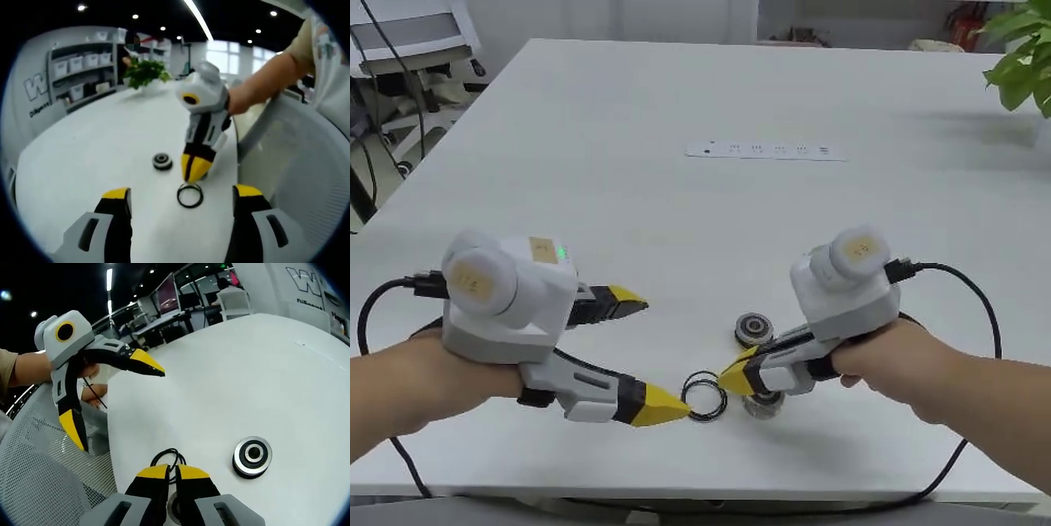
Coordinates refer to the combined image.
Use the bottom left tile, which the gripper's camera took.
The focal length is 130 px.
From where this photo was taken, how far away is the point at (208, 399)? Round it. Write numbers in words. twenty centimetres
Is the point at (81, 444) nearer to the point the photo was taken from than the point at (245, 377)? yes
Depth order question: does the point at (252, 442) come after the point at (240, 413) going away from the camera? no
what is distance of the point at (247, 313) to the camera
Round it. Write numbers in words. one hundred twenty-six centimetres
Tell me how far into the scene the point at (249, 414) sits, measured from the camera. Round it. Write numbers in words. fifteen centimetres
